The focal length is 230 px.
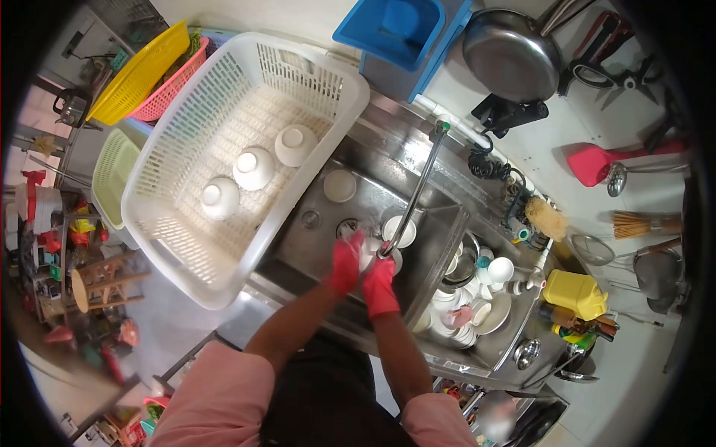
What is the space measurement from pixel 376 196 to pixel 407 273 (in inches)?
12.26

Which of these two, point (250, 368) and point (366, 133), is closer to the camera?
point (250, 368)

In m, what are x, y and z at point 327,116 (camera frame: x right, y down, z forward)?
(-0.062, -0.300, 0.541)

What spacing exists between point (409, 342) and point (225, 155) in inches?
25.24

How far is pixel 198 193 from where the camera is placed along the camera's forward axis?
52.7 cm

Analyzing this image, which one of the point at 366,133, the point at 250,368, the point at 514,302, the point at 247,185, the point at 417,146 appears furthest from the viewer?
the point at 514,302

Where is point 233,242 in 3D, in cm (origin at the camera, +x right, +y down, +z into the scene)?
(-31.2, 2.8, 54.7)

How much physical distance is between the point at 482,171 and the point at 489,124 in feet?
0.351

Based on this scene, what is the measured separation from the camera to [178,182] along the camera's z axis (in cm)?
52.6

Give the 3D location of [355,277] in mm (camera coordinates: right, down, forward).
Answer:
(8, 108, 535)

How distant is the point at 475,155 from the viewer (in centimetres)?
44.4

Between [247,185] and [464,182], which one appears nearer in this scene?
[247,185]

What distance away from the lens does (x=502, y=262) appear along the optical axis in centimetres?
73.9

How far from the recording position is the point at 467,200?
0.629 m

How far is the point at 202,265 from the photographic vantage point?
1.450 feet

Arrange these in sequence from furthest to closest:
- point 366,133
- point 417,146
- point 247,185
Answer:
point 366,133
point 417,146
point 247,185

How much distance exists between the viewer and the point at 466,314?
2.608 ft

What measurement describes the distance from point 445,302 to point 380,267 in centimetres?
46.3

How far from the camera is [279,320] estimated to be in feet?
1.195

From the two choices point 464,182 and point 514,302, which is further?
point 514,302

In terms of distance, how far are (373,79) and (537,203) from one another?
1.600 ft

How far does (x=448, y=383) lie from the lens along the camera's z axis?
1.166m

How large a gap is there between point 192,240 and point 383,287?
1.618 feet
